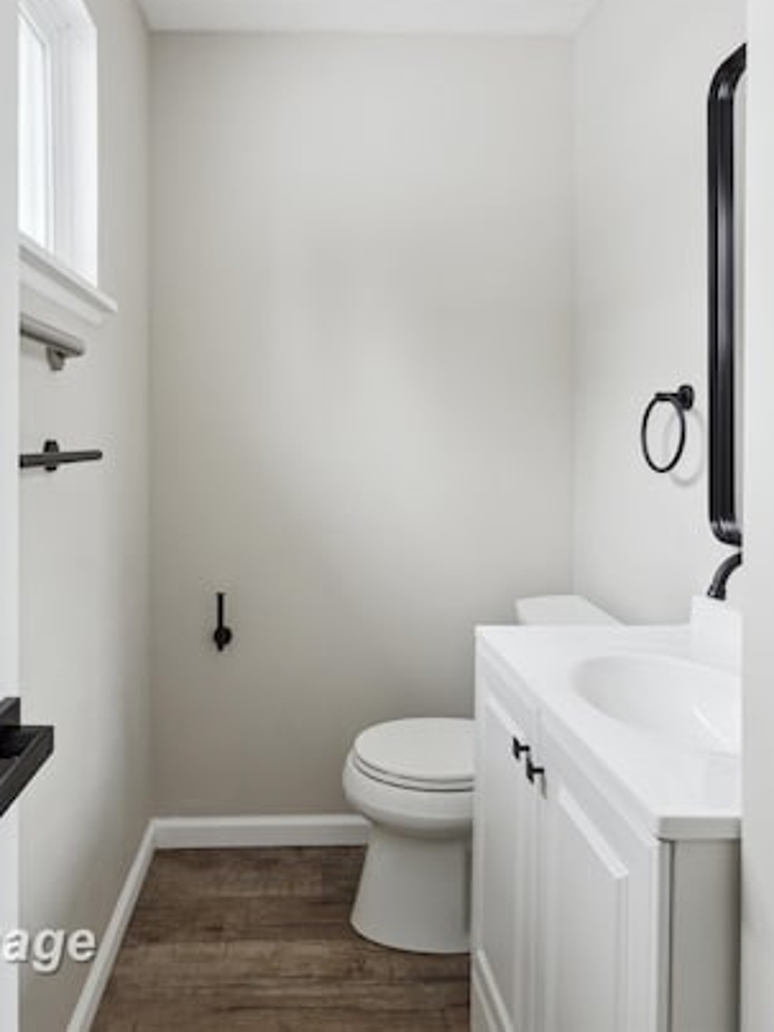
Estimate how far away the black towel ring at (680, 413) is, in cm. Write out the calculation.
Endpoints: (682, 383), (663, 476)
Actual span ~ 21.1 cm
Apparent span = sqrt((682 - 663)**2 + (476 - 383)**2) = 95 px
Focal length ~ 840 px
Distance from the camera = focal length * actual span / apparent span = 840 * 21.1 / 95 = 186.6 cm
